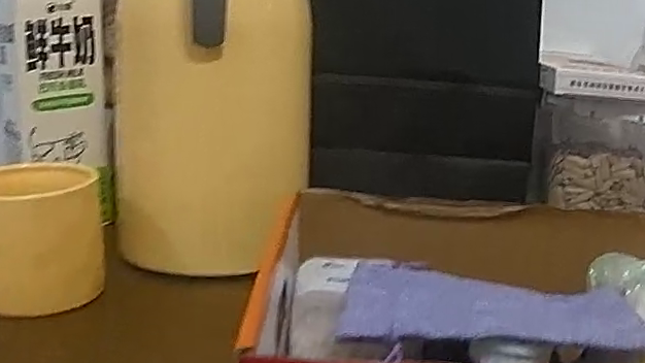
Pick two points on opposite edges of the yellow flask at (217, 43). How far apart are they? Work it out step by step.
Physical span: about 13.4 cm
Endpoints: (115, 42), (311, 45)
Span in the image = sqrt((311 - 115)^2 + (45 - 42)^2) = 196 px
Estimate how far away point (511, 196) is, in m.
0.64
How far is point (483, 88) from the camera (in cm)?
61.2
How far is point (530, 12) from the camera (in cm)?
58.9
